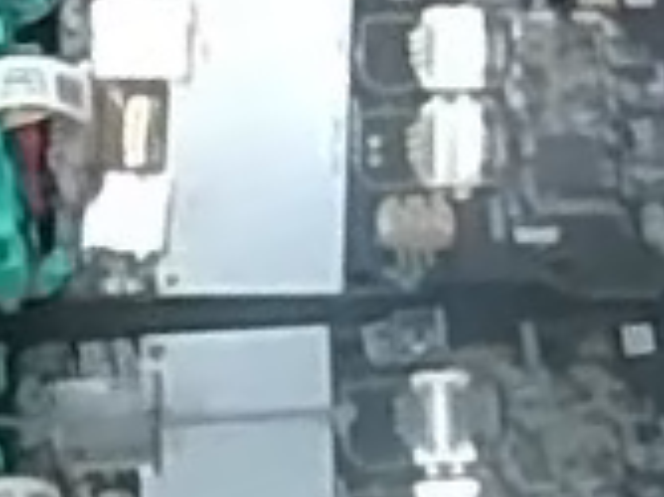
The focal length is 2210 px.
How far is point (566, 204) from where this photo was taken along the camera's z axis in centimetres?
39.2

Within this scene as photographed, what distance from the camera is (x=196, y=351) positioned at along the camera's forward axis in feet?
1.264

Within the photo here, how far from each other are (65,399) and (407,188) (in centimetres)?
7.1

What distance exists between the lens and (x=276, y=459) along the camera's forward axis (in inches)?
14.79

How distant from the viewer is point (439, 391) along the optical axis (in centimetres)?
37.8

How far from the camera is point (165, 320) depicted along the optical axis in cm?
38.9

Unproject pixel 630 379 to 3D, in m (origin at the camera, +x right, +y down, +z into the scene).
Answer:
(0.051, 0.023, 0.377)

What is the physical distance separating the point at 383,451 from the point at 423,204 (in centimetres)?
4.5

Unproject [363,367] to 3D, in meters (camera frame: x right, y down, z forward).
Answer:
(0.006, 0.021, 0.381)

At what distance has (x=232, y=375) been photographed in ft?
1.259

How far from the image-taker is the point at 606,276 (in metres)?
0.386

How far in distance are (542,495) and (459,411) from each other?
21 mm

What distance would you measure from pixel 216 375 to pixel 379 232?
0.038m

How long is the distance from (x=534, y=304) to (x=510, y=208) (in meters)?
0.019

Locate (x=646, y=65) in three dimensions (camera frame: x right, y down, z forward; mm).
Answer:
(58, -34, 403)

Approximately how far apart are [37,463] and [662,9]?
0.141 m

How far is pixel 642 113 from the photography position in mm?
399

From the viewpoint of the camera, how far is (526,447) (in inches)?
14.69
